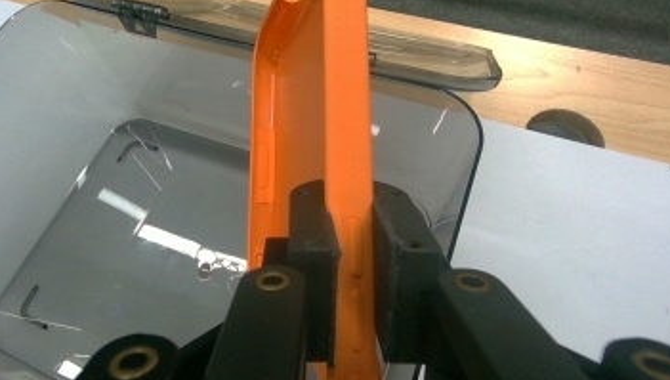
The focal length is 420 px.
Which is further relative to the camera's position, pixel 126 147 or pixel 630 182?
pixel 126 147

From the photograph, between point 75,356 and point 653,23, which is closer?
point 75,356

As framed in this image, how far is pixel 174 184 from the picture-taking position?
0.858ft

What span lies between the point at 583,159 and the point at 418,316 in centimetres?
23.1

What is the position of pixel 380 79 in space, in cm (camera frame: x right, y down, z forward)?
(1.9, -4.6, 17.5)

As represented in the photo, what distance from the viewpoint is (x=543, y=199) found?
0.818 ft

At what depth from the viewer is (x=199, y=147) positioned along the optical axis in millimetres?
273

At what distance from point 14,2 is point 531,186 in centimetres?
45.6

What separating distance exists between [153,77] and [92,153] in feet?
0.239

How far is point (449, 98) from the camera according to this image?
0.545 ft

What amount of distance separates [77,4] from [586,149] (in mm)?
300

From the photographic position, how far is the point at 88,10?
0.204 metres

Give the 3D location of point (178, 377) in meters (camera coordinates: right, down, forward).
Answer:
(-0.021, 0.026, 0.055)

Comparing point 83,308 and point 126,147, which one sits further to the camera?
point 126,147

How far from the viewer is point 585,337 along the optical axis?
0.216 metres

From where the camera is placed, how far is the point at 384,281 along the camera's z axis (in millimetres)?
81

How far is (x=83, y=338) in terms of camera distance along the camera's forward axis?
0.219m
